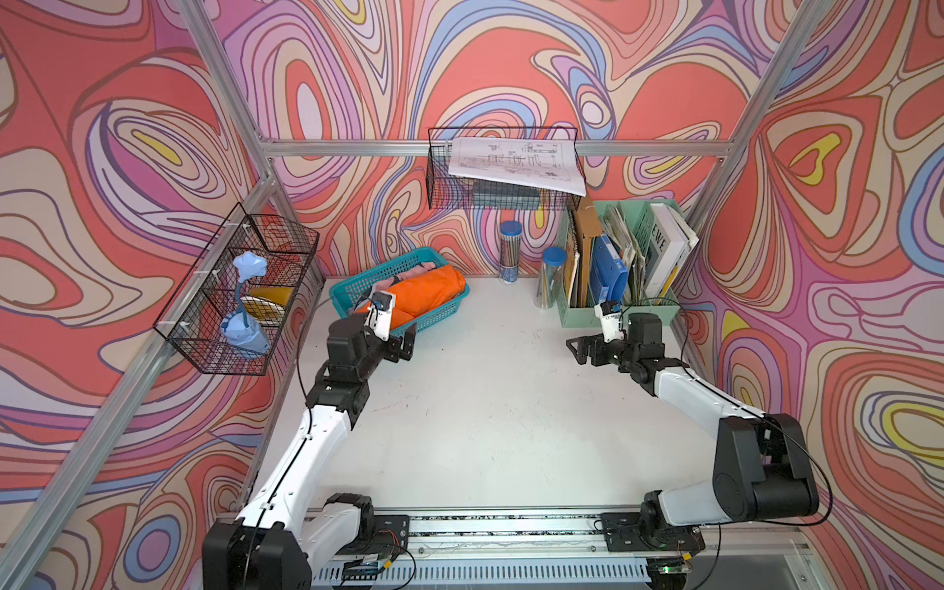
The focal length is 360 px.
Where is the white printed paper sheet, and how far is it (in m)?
(541, 164), 0.846 m
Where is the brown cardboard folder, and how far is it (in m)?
(587, 218), 0.903 m
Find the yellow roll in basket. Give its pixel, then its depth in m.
(264, 305), 0.716 m
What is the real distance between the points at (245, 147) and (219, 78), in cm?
14.7
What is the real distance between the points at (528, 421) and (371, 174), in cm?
77.7
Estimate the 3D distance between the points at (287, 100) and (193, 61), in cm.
17.3
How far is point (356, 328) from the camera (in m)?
0.597
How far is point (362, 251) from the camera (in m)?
1.180
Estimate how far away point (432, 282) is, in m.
1.008
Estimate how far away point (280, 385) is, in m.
1.025
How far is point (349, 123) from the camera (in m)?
0.885
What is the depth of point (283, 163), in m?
0.951
